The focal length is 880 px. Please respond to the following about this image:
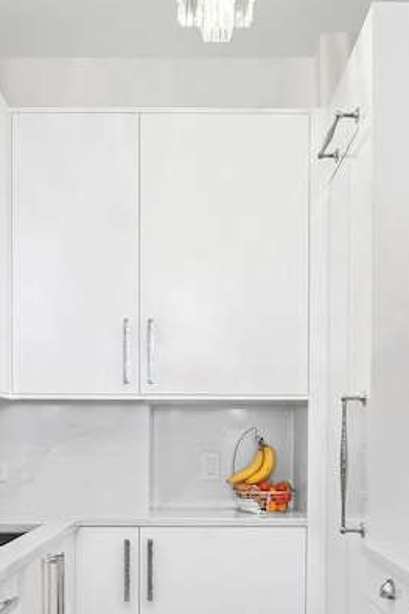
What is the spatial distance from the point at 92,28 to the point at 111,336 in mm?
1204

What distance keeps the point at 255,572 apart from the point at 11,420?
111 centimetres

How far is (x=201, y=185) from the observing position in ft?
10.9

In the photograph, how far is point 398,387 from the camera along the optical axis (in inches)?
94.2

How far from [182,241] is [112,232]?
0.86ft

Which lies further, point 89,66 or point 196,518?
point 89,66

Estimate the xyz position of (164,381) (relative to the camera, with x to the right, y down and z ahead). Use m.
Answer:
(-0.15, 0.28, 3.23)

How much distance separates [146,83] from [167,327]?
110cm

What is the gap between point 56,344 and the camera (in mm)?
3231

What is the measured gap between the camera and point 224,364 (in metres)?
3.24

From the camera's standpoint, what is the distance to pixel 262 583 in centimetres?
304

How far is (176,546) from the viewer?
3056mm

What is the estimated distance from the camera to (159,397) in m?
3.23

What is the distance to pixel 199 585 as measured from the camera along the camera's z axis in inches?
120

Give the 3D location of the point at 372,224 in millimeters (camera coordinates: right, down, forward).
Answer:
(458, -219, 2452)

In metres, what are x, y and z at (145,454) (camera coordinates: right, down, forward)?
(-0.23, 0.58, 3.38)

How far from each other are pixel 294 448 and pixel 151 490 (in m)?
0.62

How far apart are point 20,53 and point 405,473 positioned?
2.36 m

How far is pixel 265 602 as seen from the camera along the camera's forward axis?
3.04 meters
